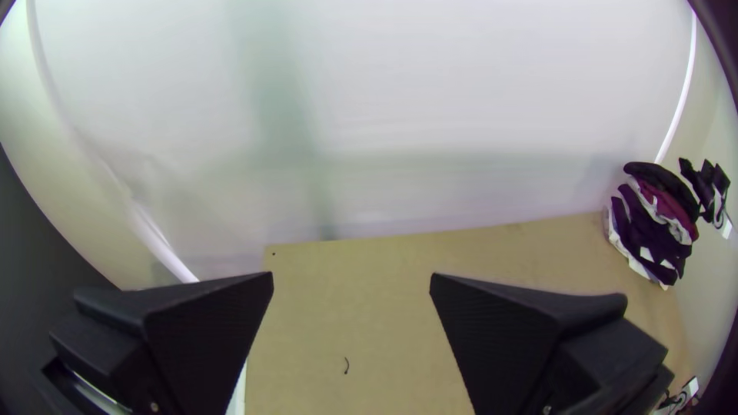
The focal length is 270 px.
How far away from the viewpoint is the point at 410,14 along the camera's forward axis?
1.040 feet

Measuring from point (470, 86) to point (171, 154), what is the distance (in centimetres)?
60.7

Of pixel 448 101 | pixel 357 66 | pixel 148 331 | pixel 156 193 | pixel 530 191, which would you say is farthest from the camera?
pixel 530 191

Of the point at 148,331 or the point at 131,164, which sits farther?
the point at 131,164

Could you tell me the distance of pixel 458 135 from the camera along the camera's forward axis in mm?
495

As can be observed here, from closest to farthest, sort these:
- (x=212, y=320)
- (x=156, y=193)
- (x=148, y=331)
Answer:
(x=148, y=331)
(x=212, y=320)
(x=156, y=193)

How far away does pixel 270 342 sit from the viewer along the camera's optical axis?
0.444 m

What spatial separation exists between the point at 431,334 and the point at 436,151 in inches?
14.26

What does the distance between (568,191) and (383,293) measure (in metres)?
0.655

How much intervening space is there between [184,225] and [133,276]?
502 mm

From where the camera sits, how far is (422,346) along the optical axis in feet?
1.356

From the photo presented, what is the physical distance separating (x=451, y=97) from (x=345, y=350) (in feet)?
1.632

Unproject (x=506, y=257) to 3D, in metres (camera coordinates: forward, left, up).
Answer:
(0.509, -0.346, -0.099)

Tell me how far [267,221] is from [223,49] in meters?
0.419

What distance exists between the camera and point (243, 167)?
0.510 metres

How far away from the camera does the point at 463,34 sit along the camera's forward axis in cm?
33.8

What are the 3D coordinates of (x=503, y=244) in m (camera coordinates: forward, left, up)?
(0.533, -0.349, -0.072)

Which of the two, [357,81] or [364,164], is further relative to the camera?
[364,164]

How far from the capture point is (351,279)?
0.523 metres

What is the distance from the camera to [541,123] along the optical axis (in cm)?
46.2

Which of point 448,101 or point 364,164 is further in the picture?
point 364,164

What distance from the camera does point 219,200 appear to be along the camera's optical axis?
1.857 feet

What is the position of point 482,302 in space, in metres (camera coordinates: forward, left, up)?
(0.070, -0.040, -0.027)
